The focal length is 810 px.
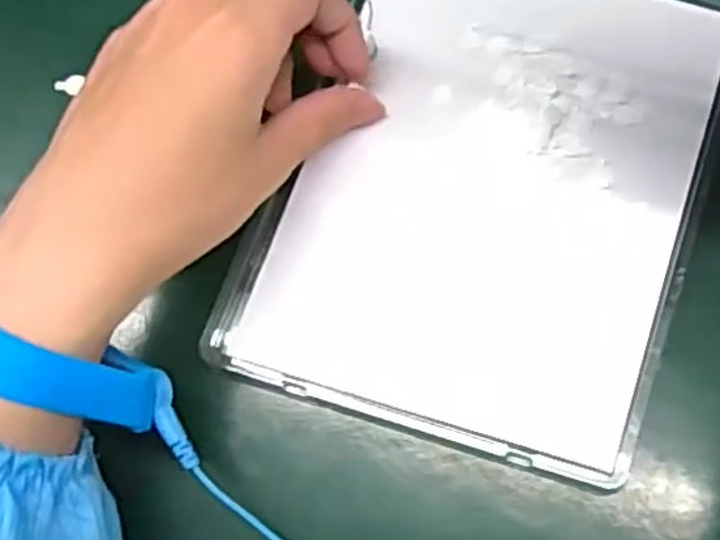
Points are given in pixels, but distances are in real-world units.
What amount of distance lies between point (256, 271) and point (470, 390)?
97 mm

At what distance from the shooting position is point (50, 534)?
0.269m

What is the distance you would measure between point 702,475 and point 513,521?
0.074 meters

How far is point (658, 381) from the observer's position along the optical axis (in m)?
0.293

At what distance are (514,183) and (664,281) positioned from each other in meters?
0.071

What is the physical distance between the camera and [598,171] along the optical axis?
315mm

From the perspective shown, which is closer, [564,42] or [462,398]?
[462,398]

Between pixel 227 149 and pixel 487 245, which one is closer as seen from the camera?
pixel 227 149

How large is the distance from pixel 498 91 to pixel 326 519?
18.3 cm

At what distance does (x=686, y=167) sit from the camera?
30.9 centimetres

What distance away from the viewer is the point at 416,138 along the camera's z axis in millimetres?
334

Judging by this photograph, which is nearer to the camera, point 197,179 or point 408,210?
point 197,179

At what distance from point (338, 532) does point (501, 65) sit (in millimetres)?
198

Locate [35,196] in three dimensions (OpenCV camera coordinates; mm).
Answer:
(-98, -22, 281)

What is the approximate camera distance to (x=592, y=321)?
11.87 inches

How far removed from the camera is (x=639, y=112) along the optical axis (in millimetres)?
321

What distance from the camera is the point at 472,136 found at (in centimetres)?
33.0

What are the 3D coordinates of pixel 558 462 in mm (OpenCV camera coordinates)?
(73, 70, 282)

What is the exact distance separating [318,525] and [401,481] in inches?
1.33

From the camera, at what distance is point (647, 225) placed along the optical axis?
30.5 cm

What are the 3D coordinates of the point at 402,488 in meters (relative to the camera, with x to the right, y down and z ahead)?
(0.017, 0.083, 0.304)
